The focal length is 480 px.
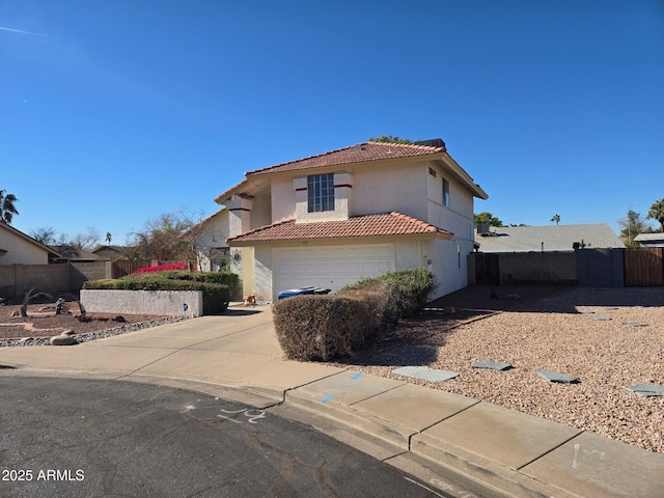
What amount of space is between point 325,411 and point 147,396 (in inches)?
112

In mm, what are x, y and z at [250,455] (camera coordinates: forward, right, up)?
(4816, -824, -2093)

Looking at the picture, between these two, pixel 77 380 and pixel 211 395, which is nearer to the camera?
pixel 211 395

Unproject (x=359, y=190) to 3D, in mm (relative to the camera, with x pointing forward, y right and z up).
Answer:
(18781, 1084, 2312)

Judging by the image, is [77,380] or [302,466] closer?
[302,466]

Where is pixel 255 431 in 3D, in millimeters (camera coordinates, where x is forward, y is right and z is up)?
(5535, -886, -2116)

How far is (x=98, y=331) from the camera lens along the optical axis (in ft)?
43.6

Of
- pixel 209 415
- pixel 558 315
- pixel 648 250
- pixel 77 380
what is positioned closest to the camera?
pixel 209 415

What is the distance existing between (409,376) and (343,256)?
10.3m

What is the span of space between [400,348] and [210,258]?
1549 cm

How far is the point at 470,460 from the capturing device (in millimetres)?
4504

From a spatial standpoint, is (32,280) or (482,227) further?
(482,227)

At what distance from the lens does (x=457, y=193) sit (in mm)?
22984

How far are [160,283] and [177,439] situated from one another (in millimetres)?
11921

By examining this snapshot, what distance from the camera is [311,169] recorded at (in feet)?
62.1

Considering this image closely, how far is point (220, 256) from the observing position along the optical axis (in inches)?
894

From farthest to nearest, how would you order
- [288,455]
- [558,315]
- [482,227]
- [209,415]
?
[482,227] → [558,315] → [209,415] → [288,455]

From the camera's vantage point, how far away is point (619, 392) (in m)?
6.32

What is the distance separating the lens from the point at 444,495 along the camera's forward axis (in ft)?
13.2

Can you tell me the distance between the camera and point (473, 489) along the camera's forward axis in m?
4.13

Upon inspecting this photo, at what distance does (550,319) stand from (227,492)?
11.5 metres

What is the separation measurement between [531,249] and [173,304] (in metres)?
33.2

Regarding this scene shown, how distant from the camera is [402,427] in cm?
533
